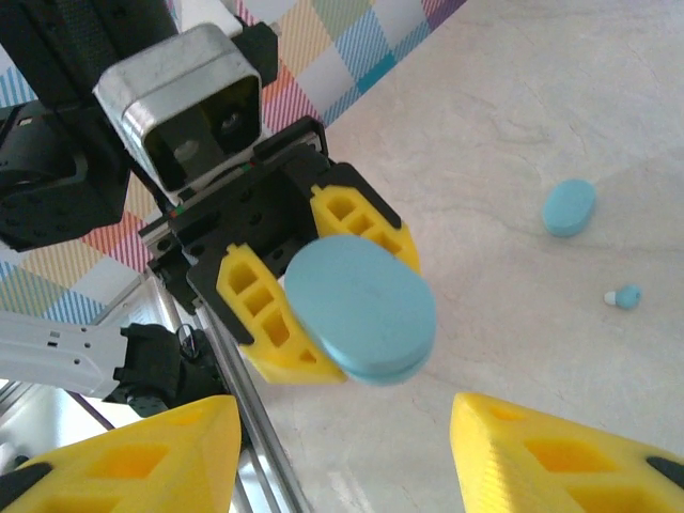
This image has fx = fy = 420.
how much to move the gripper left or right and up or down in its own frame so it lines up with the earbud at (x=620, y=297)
The gripper should go 24.8 cm right and 12.1 cm down.

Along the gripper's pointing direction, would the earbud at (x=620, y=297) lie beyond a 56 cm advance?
No

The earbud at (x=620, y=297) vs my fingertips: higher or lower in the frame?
In the frame, the earbud at (x=620, y=297) appears higher than the fingertips.

